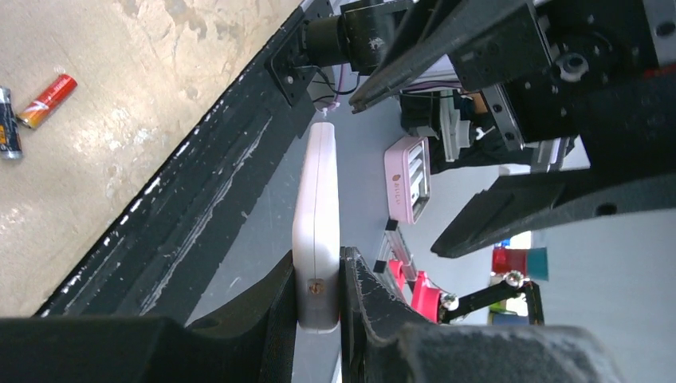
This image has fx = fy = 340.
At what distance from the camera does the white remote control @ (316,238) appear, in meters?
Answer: I'd estimate 0.114 meters.
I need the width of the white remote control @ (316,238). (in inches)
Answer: roughly 0.6 inches
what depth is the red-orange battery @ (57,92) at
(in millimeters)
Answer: 222 millimeters or so.
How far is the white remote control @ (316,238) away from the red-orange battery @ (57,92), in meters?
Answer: My estimate is 0.224 meters.
